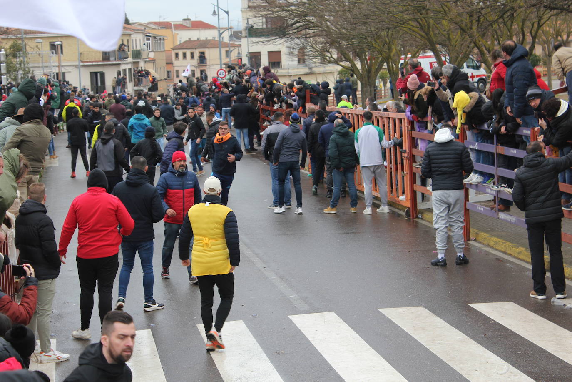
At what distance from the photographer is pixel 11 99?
29.5 m

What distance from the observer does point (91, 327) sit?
650 inches

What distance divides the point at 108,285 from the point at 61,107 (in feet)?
166

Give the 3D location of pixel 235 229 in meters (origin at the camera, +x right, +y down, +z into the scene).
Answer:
(-0.53, 0.40, 14.60)

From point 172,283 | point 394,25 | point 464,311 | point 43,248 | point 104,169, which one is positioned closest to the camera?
point 43,248

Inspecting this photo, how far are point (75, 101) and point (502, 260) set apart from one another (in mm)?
32035

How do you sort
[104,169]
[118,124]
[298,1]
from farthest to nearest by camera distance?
[298,1]
[118,124]
[104,169]

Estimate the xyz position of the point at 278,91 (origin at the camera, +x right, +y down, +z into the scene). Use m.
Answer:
(-0.24, -3.27, 46.02)

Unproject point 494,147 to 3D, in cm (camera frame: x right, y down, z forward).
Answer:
(328, -69, 2204)

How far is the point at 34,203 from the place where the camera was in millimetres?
14469

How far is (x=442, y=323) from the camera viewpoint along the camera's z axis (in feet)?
52.7

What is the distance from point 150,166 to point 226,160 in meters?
3.30

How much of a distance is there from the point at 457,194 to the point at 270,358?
764cm

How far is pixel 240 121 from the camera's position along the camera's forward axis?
45.5 meters

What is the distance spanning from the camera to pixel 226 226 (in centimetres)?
1456

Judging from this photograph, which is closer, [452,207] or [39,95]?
[452,207]

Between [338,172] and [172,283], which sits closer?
[172,283]

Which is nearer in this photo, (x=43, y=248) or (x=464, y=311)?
(x=43, y=248)

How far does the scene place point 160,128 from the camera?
37.8 meters

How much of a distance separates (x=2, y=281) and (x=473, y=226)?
11.7m

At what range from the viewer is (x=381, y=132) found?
1126 inches

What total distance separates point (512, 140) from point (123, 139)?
14236 mm

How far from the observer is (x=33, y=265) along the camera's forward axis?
47.3ft
